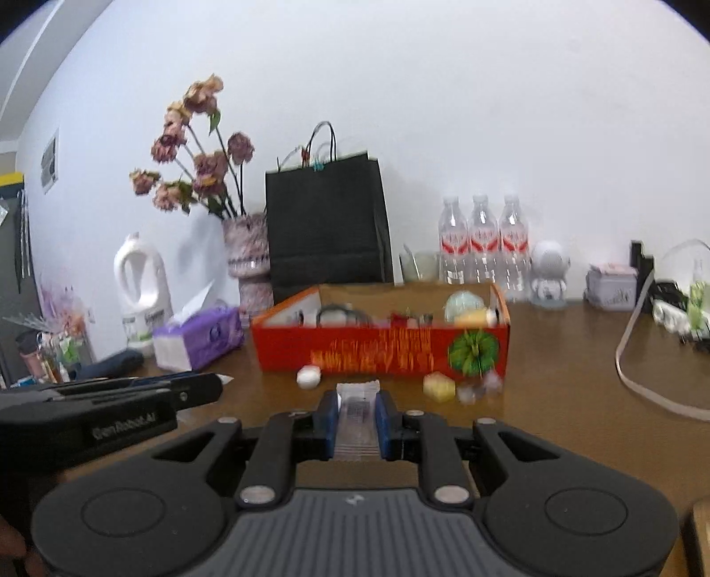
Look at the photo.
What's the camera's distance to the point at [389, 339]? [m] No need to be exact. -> about 0.37m
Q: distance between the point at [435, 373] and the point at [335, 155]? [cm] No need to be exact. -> about 57cm
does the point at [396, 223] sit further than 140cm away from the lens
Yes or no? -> no
